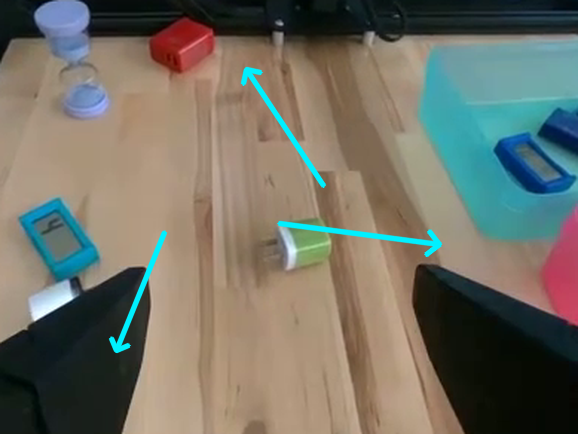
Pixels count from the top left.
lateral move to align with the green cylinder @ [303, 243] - 30mm to the right
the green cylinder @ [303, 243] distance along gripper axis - 219mm
